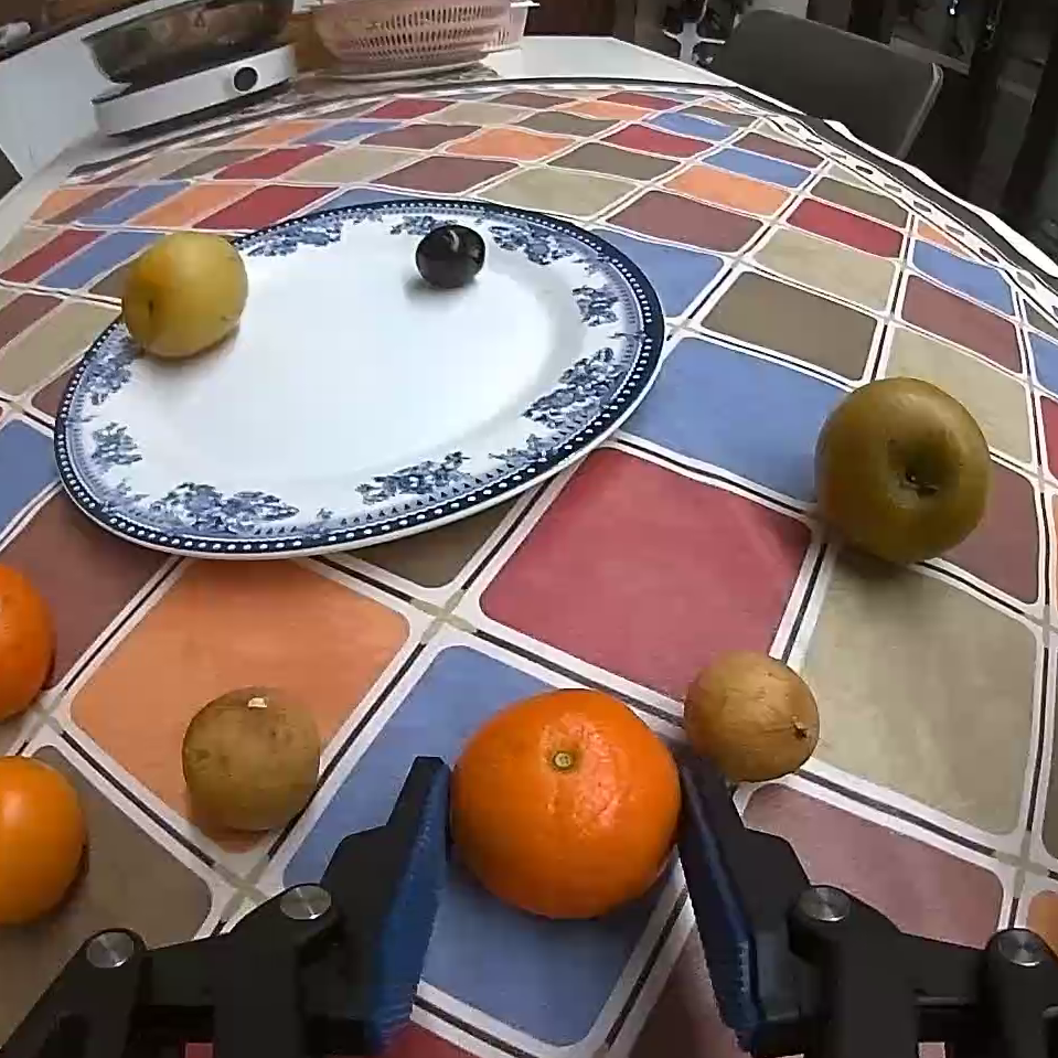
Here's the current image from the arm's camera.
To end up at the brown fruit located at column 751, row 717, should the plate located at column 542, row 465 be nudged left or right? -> right
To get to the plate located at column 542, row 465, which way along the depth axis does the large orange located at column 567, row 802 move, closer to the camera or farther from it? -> farther
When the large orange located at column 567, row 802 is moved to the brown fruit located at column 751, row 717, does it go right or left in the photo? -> right
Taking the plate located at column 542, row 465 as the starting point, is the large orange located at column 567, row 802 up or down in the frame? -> down
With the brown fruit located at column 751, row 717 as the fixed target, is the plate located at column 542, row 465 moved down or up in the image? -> down
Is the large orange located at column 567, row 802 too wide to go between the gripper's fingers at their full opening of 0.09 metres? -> no
